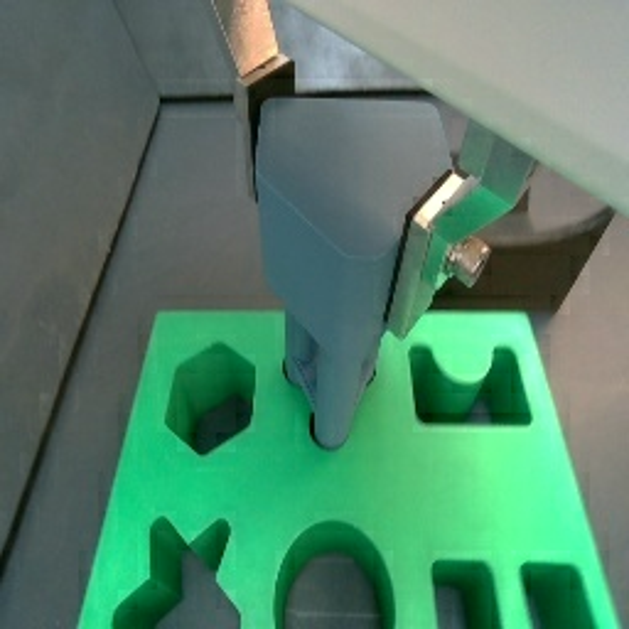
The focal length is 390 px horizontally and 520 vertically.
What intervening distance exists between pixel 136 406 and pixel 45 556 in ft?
0.293

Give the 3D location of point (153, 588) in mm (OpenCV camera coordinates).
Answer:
(-70, 93, 174)

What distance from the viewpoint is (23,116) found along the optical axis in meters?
0.275

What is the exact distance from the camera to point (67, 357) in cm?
27.4

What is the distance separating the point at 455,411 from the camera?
0.228m

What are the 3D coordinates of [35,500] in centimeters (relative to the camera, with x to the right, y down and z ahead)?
(-16.6, 8.4, 23.3)

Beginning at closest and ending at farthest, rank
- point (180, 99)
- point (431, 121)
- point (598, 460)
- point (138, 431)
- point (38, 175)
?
point (431, 121)
point (138, 431)
point (598, 460)
point (38, 175)
point (180, 99)

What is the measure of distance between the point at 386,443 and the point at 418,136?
0.368 ft

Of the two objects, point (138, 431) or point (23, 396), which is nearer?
point (138, 431)

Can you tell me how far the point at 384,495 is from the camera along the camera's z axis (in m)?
0.181

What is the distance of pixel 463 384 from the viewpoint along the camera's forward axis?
20.8 cm

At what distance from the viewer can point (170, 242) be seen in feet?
1.089

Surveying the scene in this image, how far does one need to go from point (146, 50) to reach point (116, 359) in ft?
0.953

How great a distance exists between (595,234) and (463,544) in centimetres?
17.3

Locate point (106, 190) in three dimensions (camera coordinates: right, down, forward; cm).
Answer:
(-17.7, -8.4, 33.8)

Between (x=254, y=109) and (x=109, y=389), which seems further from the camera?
(x=109, y=389)

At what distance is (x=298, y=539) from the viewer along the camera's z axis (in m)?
0.175

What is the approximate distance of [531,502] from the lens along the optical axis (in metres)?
0.177

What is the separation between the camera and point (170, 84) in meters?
0.441

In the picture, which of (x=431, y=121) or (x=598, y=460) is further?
(x=598, y=460)

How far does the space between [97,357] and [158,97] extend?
10.52 inches

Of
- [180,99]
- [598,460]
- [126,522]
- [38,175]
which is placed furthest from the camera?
[180,99]

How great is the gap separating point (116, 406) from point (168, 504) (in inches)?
4.09
